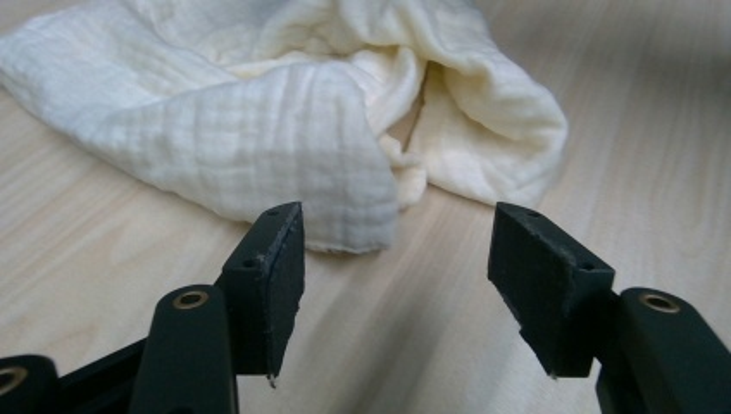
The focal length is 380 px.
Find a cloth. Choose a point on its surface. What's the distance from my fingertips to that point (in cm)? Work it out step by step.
Where the fingertips would meet: pixel (397, 232), depth: about 11.4 cm
Cloth: pixel (237, 99), depth: about 12.7 cm
Ahead = object depth - fingertip depth = 12.7 - 11.4 = 1.3 cm
Right of the fingertips: about -5.3 cm
Down from the fingertips: about -4.4 cm
Total distance = sqrt(ahead^2 + right^2 + down^2) = sqrt(1.3^2 + (-5.3)^2 + (-4.4)^2) = 7.0 cm
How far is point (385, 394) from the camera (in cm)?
11.6
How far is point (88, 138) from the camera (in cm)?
14.8
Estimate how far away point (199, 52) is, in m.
0.192
